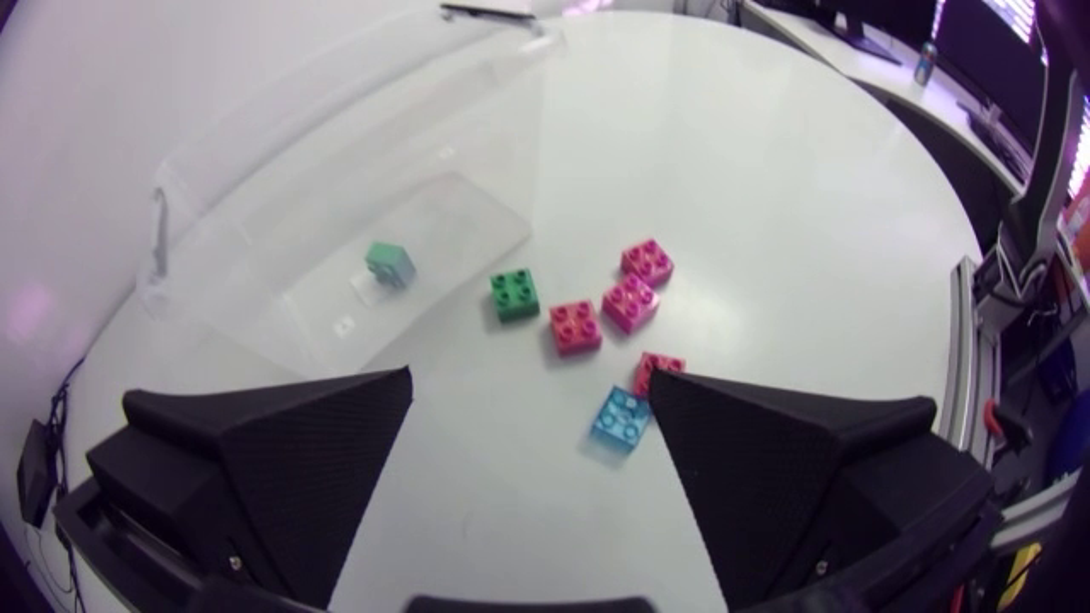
Side to side, the width of the green brick seen at (513, 283) is about 1.2 inches.
Comparing the translucent blue brick seen at (622, 418) with the green brick seen at (513, 283), the object at greater depth is the green brick.
